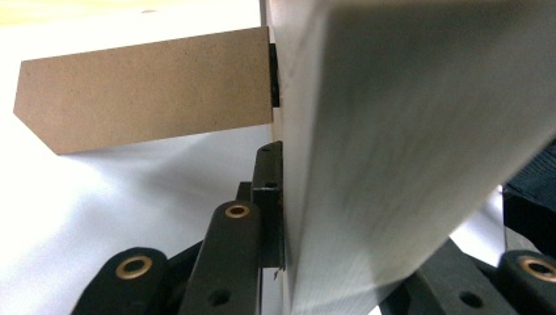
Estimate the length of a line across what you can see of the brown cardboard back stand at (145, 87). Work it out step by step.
Real size ≈ 5.5 cm
Edge pixels: (140, 45), (153, 139)
Size in pixels = sqrt((153 - 140)^2 + (139 - 45)^2) = 95 px
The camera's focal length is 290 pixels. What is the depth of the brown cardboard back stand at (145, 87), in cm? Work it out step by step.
Distance = focal length * real size / size in pixels = 290 * 5.5 / 95 = 16.8 cm
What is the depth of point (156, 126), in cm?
17.6
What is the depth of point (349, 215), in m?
0.049
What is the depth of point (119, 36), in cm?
29.8
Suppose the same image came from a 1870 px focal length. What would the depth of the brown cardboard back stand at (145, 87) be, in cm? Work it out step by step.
Distance = focal length * real size / size in pixels = 1870 * 5.5 / 95 = 108.3 cm
